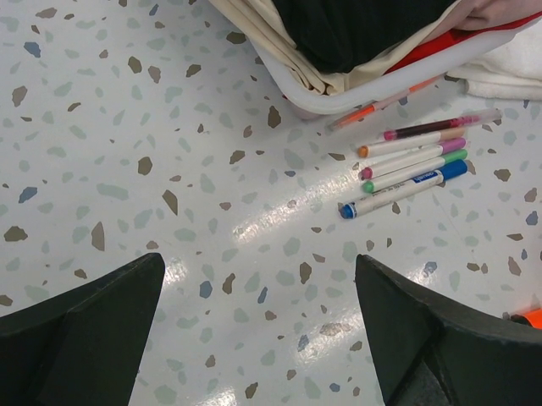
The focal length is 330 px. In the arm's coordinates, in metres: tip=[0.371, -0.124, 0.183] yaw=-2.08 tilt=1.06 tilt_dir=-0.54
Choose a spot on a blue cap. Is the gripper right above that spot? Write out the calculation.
Blue cap: at (456, 168)
Spot straight below the gripper: (253, 270)
Offset right in the picture: about 0.210 m
Offset up in the picture: about 0.106 m
Picture right, in the arm's axes = (cos(yaw), sin(yaw)) = (cos(-2.08), sin(-2.08)) = (-0.487, -0.873)
Picture up, in the arm's axes = (-sin(yaw), cos(yaw)) = (0.873, -0.487)
Move = offset right * picture right + offset up * picture up = 0.210 * (-0.487, -0.873) + 0.106 * (0.873, -0.487) = (-0.010, -0.235) m
New position = tip + move = (0.371, -0.124) + (-0.010, -0.235) = (0.361, -0.359) m
Length of the move = sqrt((-0.010)^2 + (-0.235)^2) = 0.235 m
Lined up (within 0.02 m)? 0.235 >= 0.02, so no
